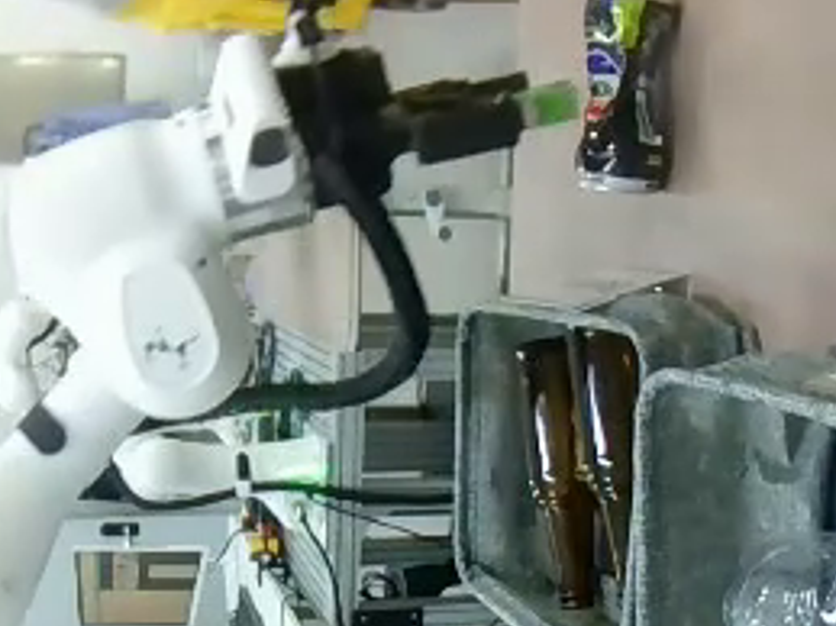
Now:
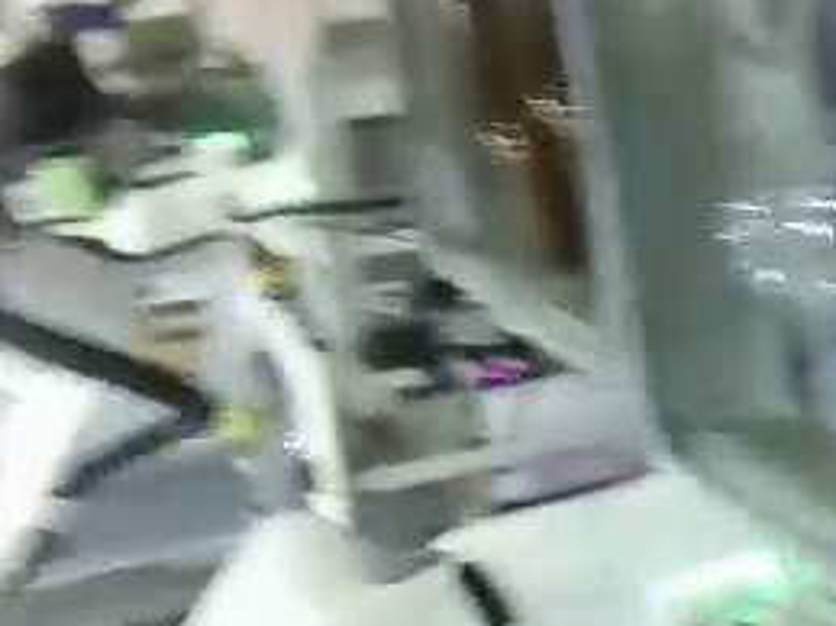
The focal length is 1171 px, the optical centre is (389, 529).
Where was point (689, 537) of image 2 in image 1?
out of view
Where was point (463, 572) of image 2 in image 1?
out of view
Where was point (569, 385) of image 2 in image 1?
out of view
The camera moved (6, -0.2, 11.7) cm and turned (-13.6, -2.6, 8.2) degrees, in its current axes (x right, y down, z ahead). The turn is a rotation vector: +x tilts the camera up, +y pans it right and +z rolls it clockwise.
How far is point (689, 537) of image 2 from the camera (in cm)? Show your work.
Match in image 1: out of view, so can't triangulate
Estimated depth ≈ 84.9 cm
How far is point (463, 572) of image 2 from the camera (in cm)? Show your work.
Match in image 1: out of view, so can't triangulate
Estimated depth ≈ 82.0 cm
